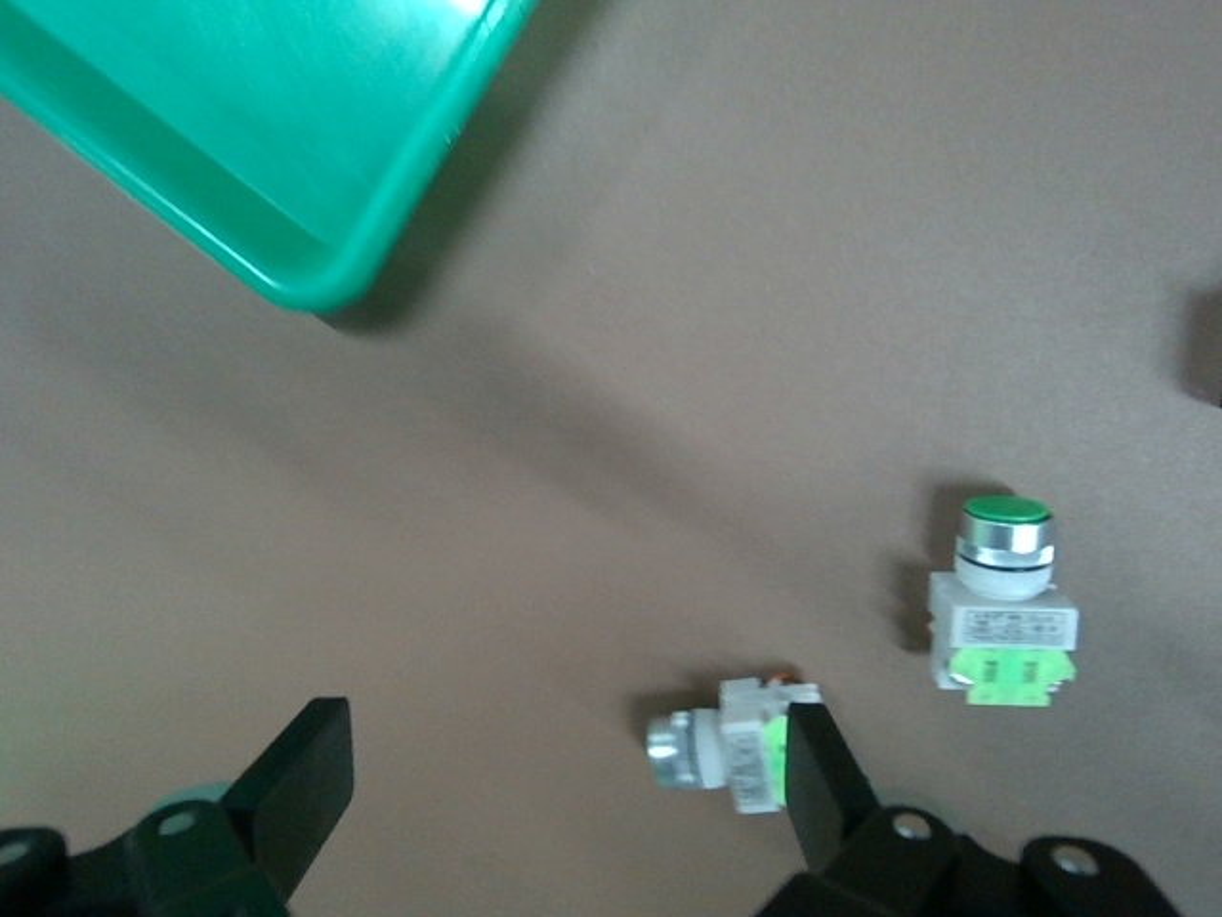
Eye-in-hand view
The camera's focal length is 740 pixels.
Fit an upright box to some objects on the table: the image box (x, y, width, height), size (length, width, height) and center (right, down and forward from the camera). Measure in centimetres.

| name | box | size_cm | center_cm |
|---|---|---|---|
| green push button switch | [964, 495, 88, 30] | [2.3, 0.4, 2.3] | [12.5, 1.5, 23.4] |

